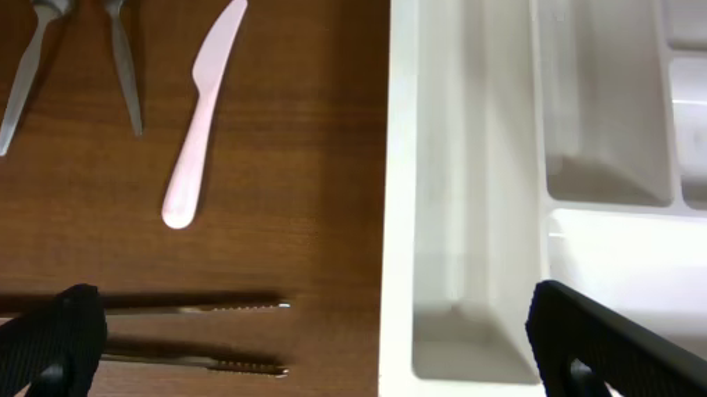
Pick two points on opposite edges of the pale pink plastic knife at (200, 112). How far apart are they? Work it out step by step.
Actual size ≈ 16.5 cm
Edge pixels: (172, 226), (228, 4)
Apparent size = sqrt((228 - 172)^2 + (226 - 4)^2) = 229 px
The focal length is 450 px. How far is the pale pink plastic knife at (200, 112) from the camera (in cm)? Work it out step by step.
Depth = focal length * actual size / apparent size = 450 * 16.5 / 229 = 32.4 cm
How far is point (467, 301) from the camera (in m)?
0.290
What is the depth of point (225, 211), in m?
0.303
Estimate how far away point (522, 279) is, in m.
0.254
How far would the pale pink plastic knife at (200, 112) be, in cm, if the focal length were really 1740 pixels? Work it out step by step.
Depth = focal length * actual size / apparent size = 1740 * 16.5 / 229 = 125.4 cm
